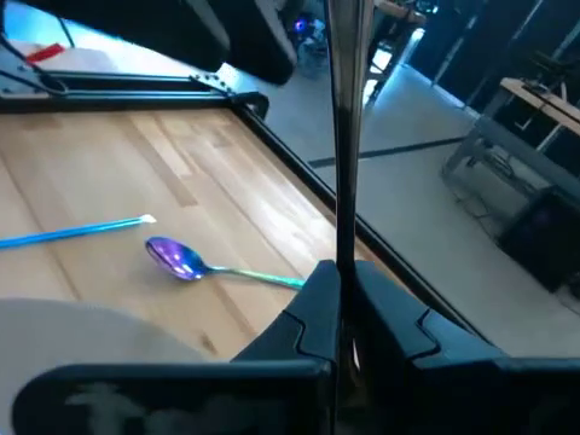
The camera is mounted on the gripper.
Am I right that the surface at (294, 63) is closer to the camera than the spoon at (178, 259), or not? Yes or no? yes
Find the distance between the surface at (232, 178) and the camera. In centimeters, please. 54.9
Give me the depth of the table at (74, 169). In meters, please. 0.451
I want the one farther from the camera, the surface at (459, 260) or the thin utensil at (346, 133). surface at (459, 260)
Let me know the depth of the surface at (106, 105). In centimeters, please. 55.1
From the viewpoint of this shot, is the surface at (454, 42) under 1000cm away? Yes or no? yes
